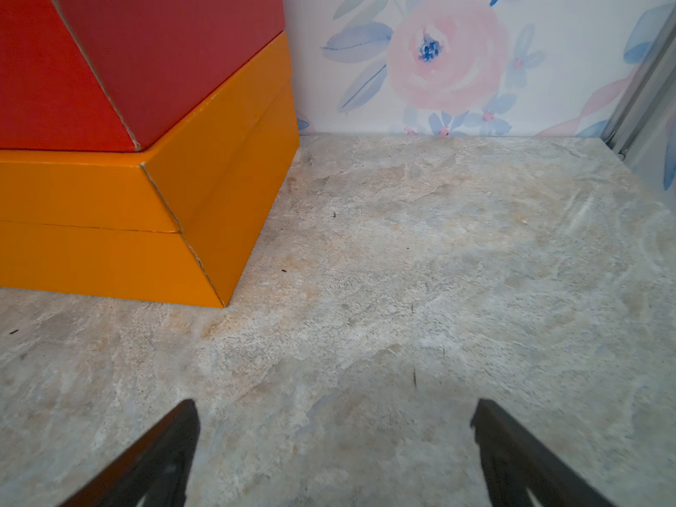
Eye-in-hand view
Input: Depth reading at pixel (x=60, y=360) (inches)? No need to be exact. Just the number.
Output: 8
Input: Tell me how far into the scene pixel (x=146, y=38) sits, measured from the camera. Give it in inches. No need to be exact. Just the number.
Output: 5
Input: Estimate the distance between the camera and pixel (x=175, y=358). Give it in inches. No need to be exact. Just the number.
Output: 8
Input: Out of pixel (x=183, y=304) and pixel (x=43, y=467), which one is the farther away?
Output: pixel (x=183, y=304)
Input: distance from camera to pixel (x=543, y=458) (inches)? No need to be exact. Just the number.
Output: 3
Input: Find the distance between pixel (x=62, y=257) and the camera. Give it in inches. No need to be exact. Just the number.
Output: 8
Input: Pixel (x=60, y=360) from pixel (x=62, y=257), distance (inches)? No need to be exact. Just the number.
Output: 3
Input: distance between pixel (x=43, y=467) and pixel (x=543, y=458) (inches)? No need to be exact. Just the number.
Output: 10
